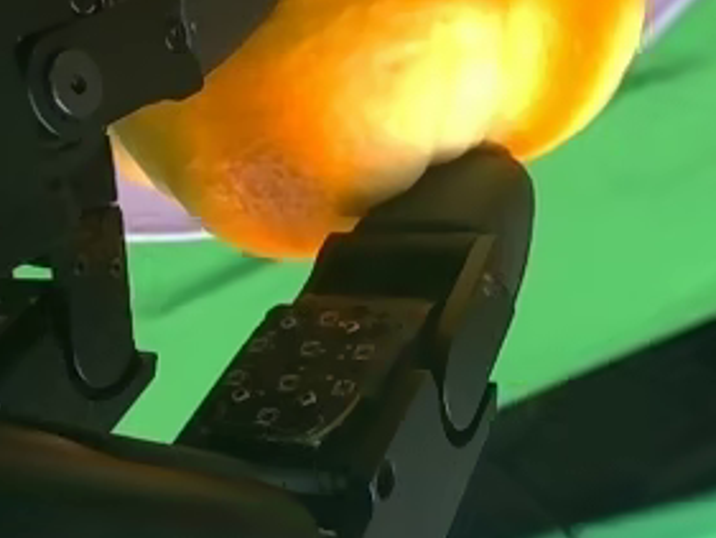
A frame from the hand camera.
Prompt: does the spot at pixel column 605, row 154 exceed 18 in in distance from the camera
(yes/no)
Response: No

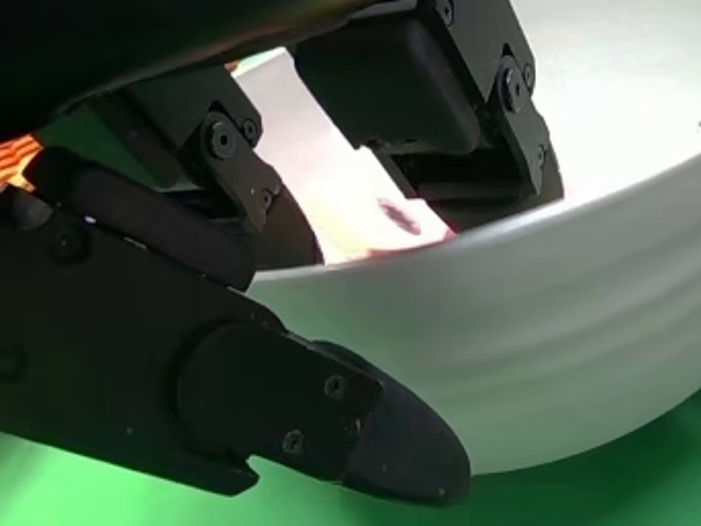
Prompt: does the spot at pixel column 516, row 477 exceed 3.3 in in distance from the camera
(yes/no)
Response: Yes

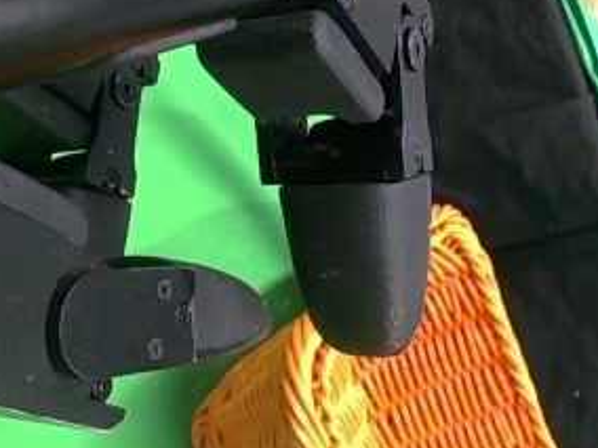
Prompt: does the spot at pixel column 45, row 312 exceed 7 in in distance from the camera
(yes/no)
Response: No

